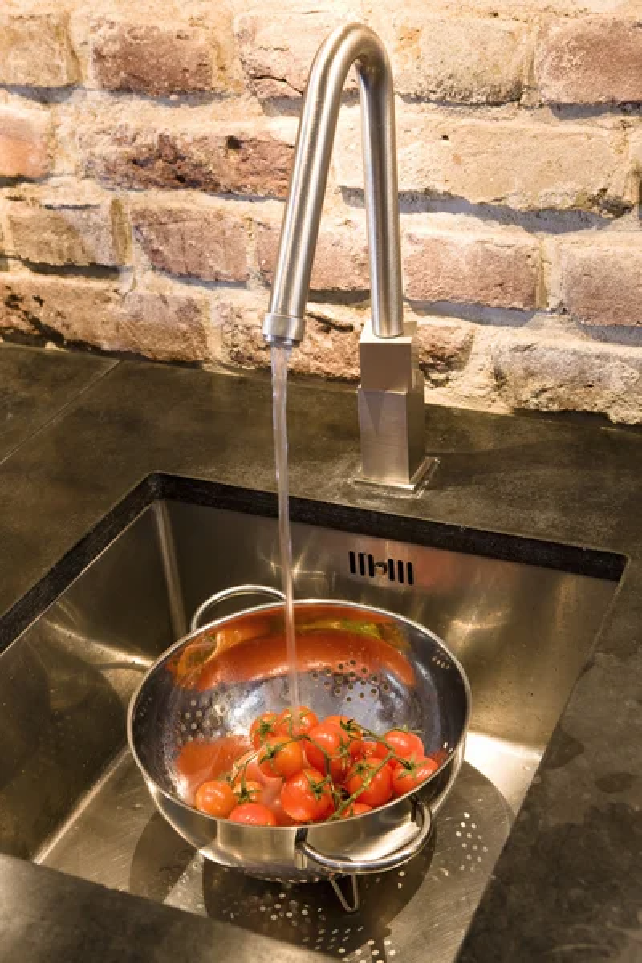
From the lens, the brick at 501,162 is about 1.4 m away.
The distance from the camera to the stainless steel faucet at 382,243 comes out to 1.3 m.
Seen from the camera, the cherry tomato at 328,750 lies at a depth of 1.2 m.
